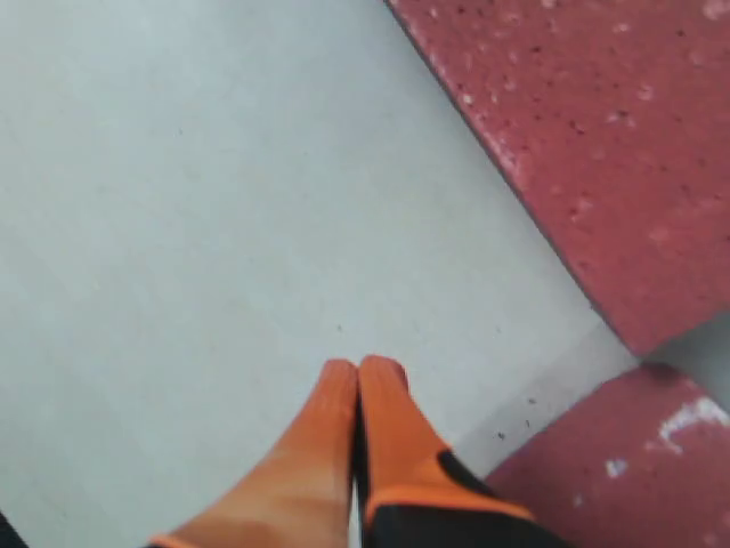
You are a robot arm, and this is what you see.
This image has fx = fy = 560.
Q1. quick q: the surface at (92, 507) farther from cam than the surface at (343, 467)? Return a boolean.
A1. True

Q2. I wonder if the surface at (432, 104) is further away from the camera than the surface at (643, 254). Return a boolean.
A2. True

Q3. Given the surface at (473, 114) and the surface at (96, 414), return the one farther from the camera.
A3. The surface at (96, 414)

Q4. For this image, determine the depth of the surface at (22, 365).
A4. About 23.4cm

